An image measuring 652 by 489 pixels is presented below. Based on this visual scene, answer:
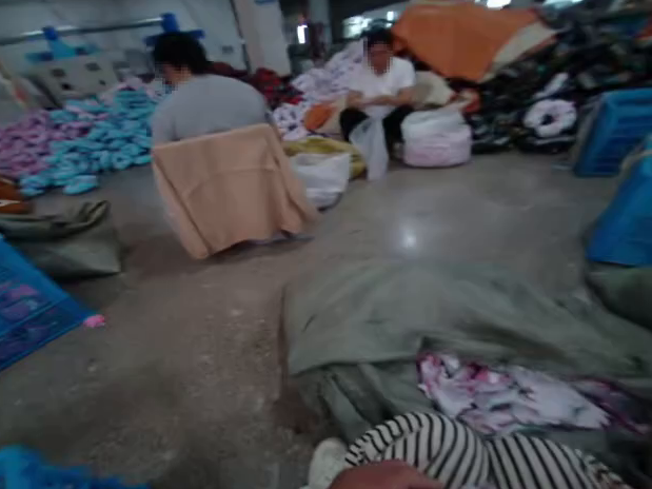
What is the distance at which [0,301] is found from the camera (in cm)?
95.7

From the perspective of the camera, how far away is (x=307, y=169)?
1.812m

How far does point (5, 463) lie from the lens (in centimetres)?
35.2

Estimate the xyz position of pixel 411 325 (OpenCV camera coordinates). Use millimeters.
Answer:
(193, 247, 732)

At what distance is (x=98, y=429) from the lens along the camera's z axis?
74.0 centimetres

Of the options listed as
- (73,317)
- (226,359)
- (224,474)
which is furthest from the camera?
(73,317)

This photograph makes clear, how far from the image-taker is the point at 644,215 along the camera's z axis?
110.7 centimetres

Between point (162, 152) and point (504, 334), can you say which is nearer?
point (504, 334)

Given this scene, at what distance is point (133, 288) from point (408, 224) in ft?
4.482

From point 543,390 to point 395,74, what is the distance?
2440mm

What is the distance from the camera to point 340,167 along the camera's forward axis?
1.974m

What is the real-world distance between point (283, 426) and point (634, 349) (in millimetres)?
808

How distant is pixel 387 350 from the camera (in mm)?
687

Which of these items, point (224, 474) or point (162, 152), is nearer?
point (224, 474)

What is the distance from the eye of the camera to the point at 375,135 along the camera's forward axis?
87.72 inches

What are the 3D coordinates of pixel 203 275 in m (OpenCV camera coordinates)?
(-0.570, 0.195, 1.428)

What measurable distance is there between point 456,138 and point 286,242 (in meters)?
1.484

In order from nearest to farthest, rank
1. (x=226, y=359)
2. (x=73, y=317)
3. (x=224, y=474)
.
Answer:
1. (x=224, y=474)
2. (x=226, y=359)
3. (x=73, y=317)

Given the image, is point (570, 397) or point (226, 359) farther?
point (226, 359)

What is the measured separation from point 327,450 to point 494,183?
193.4 cm

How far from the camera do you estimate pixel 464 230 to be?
158.7cm

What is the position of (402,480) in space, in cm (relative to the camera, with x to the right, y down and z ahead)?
(5.9, 23.7, 22.1)

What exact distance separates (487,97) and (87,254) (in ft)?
9.595
